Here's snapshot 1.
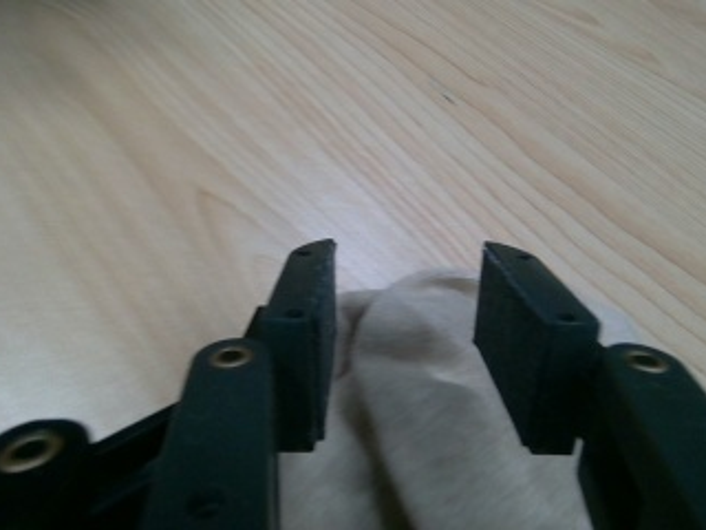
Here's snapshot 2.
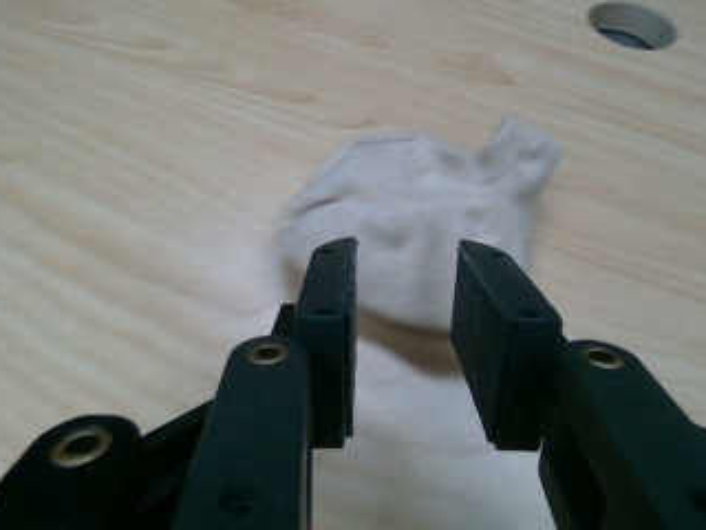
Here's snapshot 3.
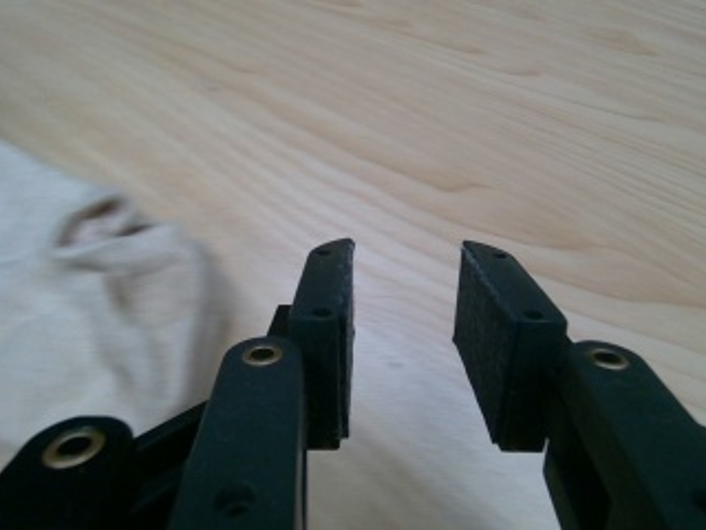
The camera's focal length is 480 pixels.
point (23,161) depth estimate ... 193 millimetres.
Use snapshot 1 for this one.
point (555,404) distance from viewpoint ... 74 millimetres.
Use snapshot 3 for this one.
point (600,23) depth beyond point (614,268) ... 109 millimetres.
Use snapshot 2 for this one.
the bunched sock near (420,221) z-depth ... 153 millimetres.
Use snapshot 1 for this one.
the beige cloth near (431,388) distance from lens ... 108 millimetres.
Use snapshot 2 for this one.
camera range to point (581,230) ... 183 millimetres.
